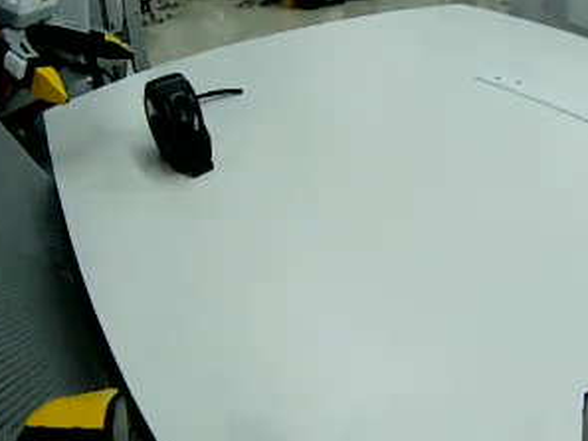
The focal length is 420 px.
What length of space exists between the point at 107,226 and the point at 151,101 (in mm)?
132

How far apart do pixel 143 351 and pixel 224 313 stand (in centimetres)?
6.0

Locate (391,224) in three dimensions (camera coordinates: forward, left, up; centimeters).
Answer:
(32.5, -7.7, -0.3)

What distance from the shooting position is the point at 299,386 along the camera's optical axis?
0.224 m

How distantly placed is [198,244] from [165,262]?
0.031m

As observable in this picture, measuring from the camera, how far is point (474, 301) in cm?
25.6

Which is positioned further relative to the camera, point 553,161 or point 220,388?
point 553,161

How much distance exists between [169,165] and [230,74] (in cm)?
27.8

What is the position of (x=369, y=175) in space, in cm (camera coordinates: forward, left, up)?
(38.1, -6.9, 4.2)

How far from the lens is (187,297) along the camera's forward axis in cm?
28.3

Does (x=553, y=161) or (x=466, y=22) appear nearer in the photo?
(x=553, y=161)

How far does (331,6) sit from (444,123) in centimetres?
438.4

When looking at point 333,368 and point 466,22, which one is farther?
point 466,22

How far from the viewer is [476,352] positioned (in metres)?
0.225

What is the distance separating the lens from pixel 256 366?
0.236 metres

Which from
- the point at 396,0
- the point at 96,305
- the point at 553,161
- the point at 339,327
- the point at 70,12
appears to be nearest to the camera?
the point at 339,327

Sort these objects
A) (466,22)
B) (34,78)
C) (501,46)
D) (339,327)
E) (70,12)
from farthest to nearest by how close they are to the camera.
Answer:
(70,12) → (466,22) → (501,46) → (34,78) → (339,327)

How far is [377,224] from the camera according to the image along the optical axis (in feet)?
1.073

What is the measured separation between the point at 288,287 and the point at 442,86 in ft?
1.363

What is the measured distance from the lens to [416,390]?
0.212 metres

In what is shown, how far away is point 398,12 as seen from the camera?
0.968 meters

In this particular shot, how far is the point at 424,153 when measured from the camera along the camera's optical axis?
40.6cm

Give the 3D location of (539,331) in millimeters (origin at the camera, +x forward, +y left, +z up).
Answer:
(228, -154, -74)
